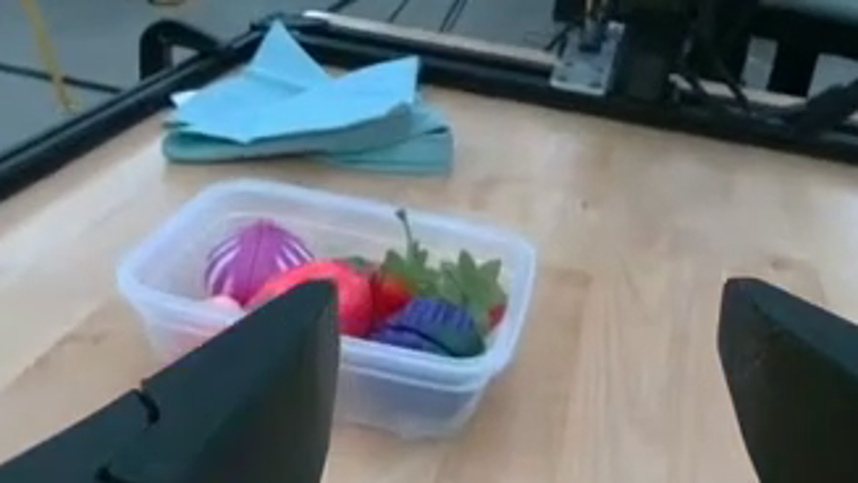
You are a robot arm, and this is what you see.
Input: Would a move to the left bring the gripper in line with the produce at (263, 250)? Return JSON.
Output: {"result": true}
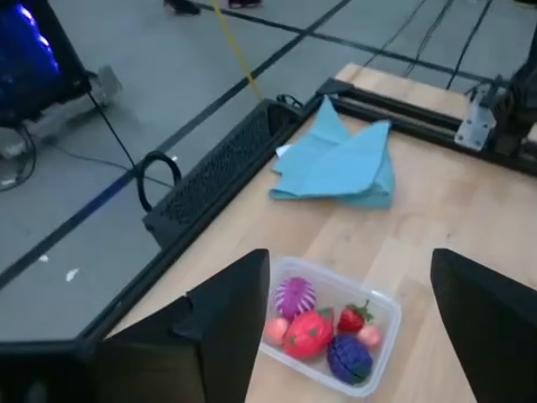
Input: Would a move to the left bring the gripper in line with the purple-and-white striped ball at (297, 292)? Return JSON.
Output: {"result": true}
